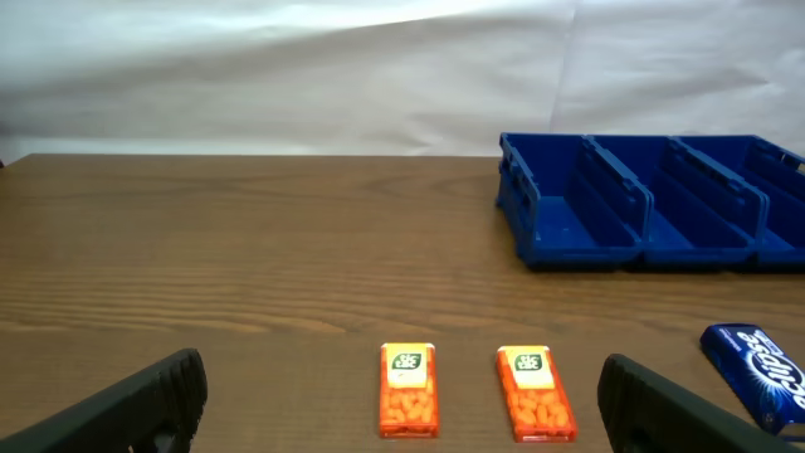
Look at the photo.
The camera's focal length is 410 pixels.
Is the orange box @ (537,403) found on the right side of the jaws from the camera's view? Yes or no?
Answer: yes
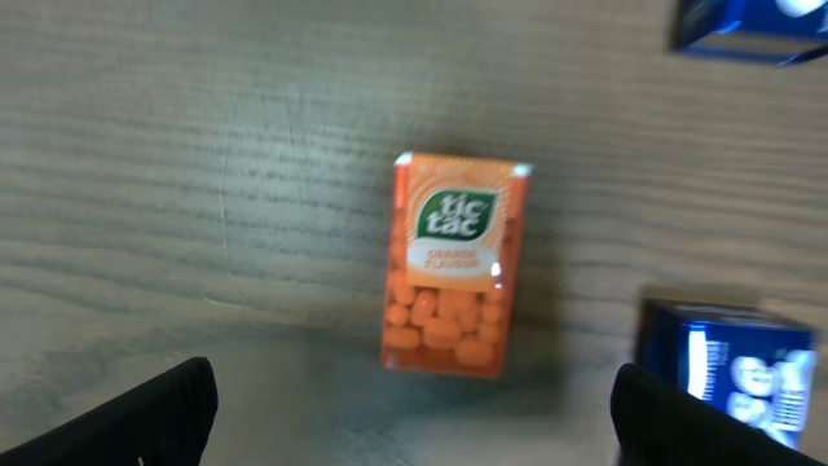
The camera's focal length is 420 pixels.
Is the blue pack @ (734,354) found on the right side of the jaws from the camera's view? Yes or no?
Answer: yes
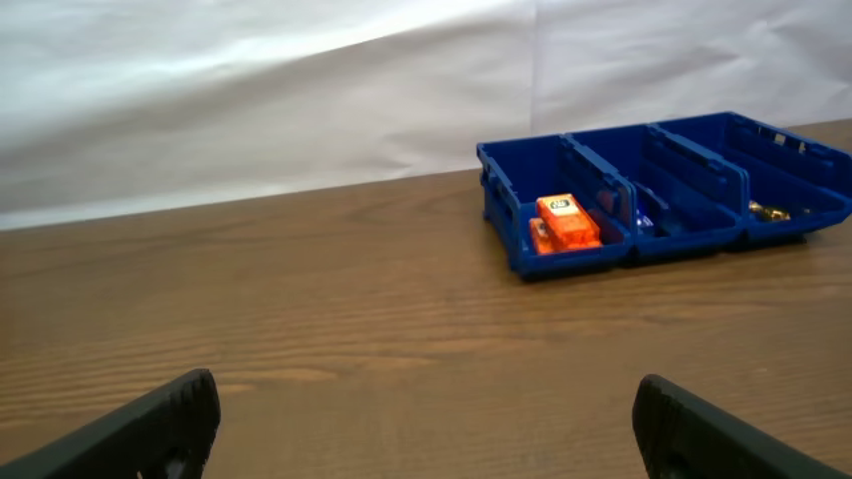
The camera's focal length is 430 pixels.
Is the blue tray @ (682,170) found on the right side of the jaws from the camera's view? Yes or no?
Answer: yes
